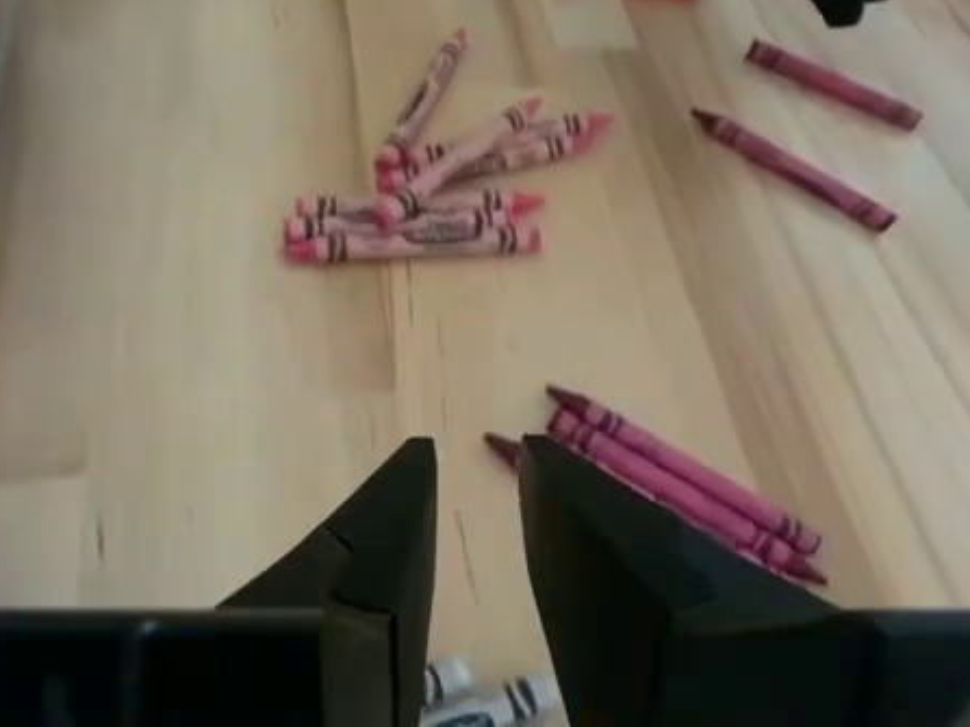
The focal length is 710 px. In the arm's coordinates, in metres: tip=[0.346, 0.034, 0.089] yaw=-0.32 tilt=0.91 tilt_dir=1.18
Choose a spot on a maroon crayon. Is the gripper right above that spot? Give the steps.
Maroon crayon: at (734, 137)
Going straight down, the gripper lands at: (421, 597)
Gap right in the picture ≈ 0.132 m
Gap up in the picture ≈ 0.188 m
Picture right, in the arm's axes = (cos(yaw), sin(yaw)) = (cos(-0.32), sin(-0.32)) = (0.949, -0.315)
Picture up, in the arm's axes = (-sin(yaw), cos(yaw)) = (0.315, 0.949)
Move = gap right × picture right + gap up × picture up = 0.132 × (0.949, -0.315) + 0.188 × (0.315, 0.949) = (0.184, 0.137) m
Target = tip + move = (0.346, 0.034) + (0.184, 0.137) = (0.530, 0.171) m
Length of the move = √(0.184² + 0.137²) = 0.229 m
Lined up (within 0.02 m)? 0.229 ≥ 0.02, so no
